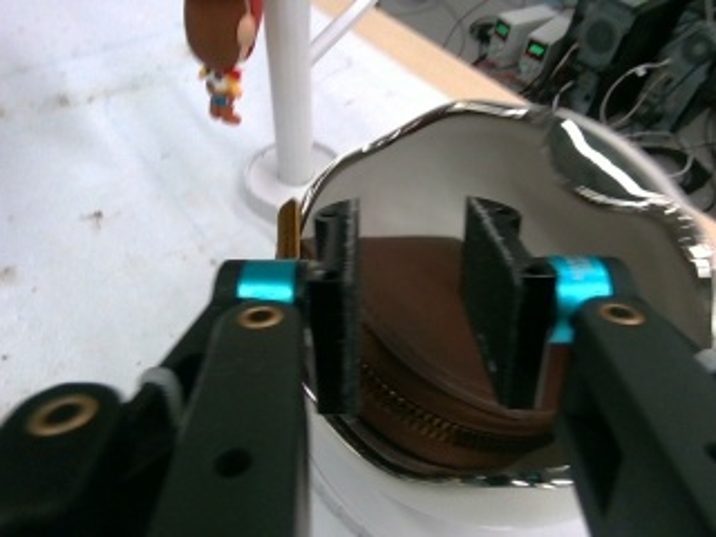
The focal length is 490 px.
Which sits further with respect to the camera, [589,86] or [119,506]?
[589,86]

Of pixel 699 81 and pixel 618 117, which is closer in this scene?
pixel 699 81

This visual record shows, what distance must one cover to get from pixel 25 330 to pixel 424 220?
18.6 cm

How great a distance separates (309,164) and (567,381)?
21.7 cm

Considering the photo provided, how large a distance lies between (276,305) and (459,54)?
184.0 cm

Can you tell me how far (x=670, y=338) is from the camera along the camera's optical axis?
66 mm

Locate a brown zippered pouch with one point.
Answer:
[426,379]

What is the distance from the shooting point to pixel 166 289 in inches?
9.51

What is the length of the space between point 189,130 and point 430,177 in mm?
200

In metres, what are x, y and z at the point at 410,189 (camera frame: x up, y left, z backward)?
(0.030, -0.020, -0.185)

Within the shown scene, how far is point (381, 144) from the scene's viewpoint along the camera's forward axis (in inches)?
7.00

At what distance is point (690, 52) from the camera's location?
128.2cm

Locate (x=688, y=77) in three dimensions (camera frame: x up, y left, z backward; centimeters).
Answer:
(53.0, -91.4, -130.8)

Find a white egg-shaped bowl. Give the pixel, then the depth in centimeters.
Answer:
[625, 191], 13.3 centimeters

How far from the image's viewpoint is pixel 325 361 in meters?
0.089

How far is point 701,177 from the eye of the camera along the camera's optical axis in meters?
1.315

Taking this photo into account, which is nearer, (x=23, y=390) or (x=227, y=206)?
(x=23, y=390)

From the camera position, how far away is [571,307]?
0.080 meters

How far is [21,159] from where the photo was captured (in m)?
0.294
